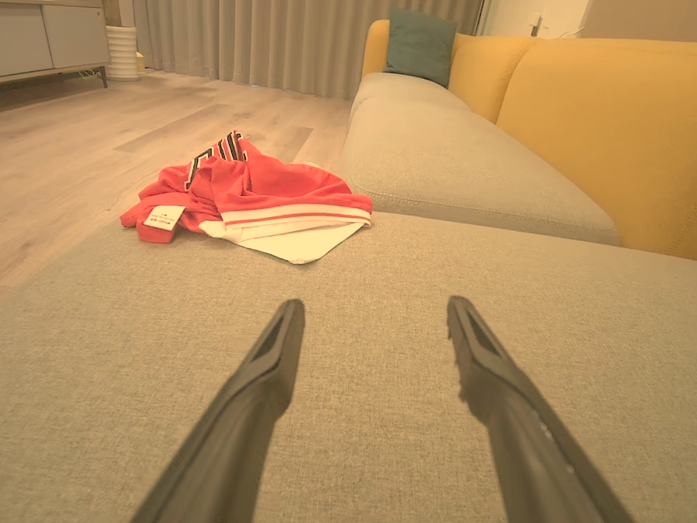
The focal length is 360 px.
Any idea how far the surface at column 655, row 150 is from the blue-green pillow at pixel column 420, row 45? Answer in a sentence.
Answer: It comes to 2.18 metres.
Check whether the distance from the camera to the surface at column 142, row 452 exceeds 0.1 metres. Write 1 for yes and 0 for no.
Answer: 1
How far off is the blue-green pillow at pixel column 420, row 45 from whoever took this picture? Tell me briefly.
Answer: About 2.44 metres.
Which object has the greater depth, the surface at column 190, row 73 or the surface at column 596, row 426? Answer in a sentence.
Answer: It's the surface at column 190, row 73.
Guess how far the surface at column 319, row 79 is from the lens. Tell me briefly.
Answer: 3.46 metres, roughly.
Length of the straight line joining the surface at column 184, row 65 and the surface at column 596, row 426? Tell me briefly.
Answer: Looks like 4.13 metres.
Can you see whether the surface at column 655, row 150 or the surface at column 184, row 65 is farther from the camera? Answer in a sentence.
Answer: The surface at column 184, row 65 is further.
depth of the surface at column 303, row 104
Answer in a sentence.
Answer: It's about 3.03 metres away.
